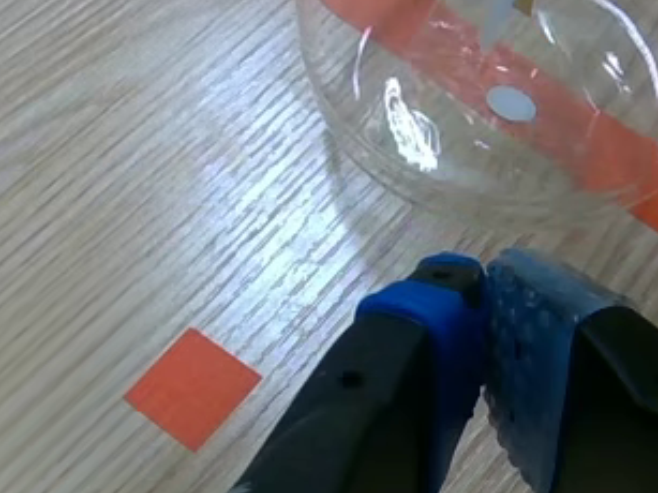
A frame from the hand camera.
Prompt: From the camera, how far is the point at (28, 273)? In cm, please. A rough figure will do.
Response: 19 cm.

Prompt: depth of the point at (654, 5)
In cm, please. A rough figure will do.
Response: 21 cm.

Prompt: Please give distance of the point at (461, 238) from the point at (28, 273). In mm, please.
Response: 95 mm.

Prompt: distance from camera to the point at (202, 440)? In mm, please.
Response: 169 mm.

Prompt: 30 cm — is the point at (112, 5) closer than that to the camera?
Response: Yes.

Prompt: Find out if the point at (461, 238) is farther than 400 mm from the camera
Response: No.

